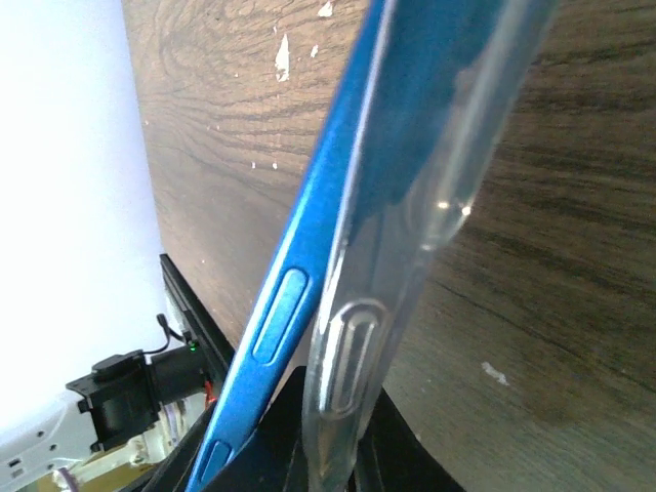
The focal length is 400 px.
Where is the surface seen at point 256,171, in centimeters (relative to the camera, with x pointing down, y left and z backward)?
(-4.7, 4.4, -25.6)

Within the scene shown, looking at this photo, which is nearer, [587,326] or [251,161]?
[587,326]

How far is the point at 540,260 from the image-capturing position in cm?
10.3

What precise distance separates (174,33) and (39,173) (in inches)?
16.05

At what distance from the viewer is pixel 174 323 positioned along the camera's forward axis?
743mm

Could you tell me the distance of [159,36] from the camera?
0.406 metres

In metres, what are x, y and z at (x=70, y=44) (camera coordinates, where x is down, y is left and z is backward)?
(-0.298, 0.378, -0.584)

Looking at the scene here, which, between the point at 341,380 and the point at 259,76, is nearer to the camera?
the point at 341,380

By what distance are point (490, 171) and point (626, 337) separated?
0.051 meters

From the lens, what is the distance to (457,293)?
0.130 meters

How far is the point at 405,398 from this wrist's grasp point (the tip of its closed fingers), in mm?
84

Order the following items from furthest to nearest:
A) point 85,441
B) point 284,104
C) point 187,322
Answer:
point 187,322 > point 85,441 > point 284,104

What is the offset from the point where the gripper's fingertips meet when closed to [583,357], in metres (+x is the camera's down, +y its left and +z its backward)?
(-0.007, -0.062, -0.003)

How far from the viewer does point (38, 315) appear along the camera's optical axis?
67.0cm

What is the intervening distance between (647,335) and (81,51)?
739 millimetres

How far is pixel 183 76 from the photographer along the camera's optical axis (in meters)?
0.357

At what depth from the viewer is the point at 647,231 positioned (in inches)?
3.21

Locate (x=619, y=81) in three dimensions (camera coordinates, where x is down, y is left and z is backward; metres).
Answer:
(-0.033, -0.060, -0.080)

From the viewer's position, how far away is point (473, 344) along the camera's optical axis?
12.9 cm

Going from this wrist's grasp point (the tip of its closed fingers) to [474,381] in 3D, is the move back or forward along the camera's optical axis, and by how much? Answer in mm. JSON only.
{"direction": "forward", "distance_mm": 36}

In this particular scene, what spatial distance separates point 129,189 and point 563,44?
28.18 inches

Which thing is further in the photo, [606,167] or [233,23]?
[233,23]

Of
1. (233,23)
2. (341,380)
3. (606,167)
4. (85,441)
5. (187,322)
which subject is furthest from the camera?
(187,322)

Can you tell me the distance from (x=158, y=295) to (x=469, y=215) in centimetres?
75.9

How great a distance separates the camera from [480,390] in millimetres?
130

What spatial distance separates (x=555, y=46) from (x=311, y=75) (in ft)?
0.364

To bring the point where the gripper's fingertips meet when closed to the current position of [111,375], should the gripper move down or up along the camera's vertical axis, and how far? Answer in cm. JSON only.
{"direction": "down", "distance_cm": 11.1}
